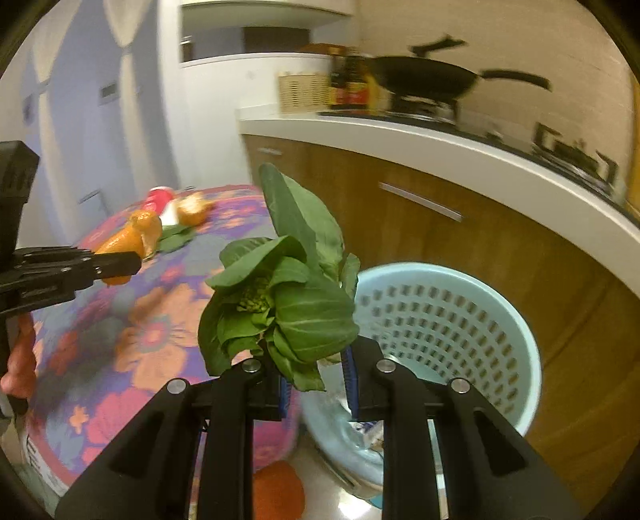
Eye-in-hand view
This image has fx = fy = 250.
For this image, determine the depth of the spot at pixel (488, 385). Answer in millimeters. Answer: 243
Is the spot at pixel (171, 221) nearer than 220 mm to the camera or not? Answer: No
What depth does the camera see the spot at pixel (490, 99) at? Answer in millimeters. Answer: 533
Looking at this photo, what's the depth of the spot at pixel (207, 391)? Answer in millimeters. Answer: 68
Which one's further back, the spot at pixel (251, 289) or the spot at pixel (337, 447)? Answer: spot at pixel (337, 447)
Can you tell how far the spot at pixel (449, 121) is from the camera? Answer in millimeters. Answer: 346
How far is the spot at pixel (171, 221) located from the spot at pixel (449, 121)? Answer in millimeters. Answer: 492
